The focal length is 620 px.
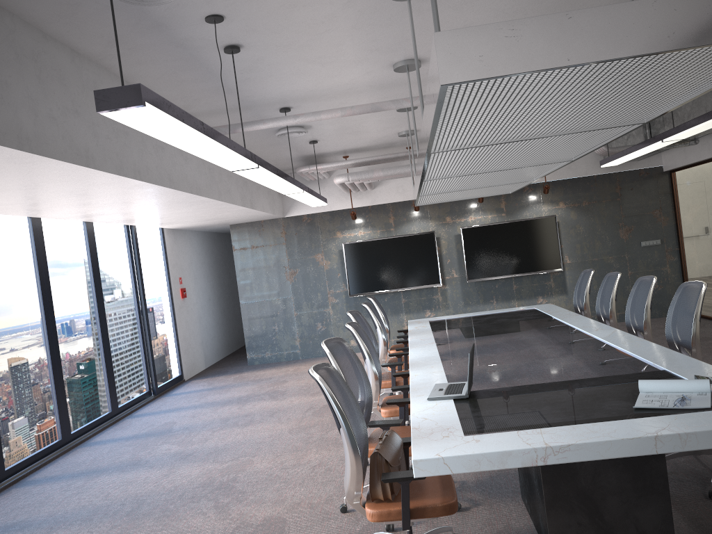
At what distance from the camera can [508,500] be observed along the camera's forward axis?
159 inches

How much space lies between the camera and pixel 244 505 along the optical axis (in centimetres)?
453

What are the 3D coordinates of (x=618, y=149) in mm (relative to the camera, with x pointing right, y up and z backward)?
(3894, 1748, -9147)

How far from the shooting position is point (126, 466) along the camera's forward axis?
19.3 feet

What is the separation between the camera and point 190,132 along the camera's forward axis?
10.3 feet

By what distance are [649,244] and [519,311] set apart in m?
4.03

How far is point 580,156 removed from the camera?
5.17 m

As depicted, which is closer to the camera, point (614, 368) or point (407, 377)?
point (614, 368)

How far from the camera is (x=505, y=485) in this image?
14.0 ft

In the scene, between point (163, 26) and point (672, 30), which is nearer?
point (672, 30)

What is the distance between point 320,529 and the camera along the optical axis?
3.97 meters

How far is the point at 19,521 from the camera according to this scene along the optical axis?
4.81 meters

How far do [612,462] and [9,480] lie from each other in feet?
17.6

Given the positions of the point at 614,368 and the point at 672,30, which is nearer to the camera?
the point at 672,30

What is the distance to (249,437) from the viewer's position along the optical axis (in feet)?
20.9

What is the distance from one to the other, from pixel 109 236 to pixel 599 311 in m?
6.39

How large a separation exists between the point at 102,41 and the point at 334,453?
3747 mm

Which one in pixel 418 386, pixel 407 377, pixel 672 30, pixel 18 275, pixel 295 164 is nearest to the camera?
pixel 672 30

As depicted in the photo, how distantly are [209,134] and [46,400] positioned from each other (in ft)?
15.1

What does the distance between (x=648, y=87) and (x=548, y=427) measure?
1688 mm

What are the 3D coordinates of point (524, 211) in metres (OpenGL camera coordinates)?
(2.89, 0.96, -10.57)

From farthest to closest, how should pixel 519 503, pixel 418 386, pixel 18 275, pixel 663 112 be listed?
pixel 18 275 > pixel 418 386 > pixel 519 503 > pixel 663 112

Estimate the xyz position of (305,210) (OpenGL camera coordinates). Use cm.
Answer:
(-89, 100, -1087)
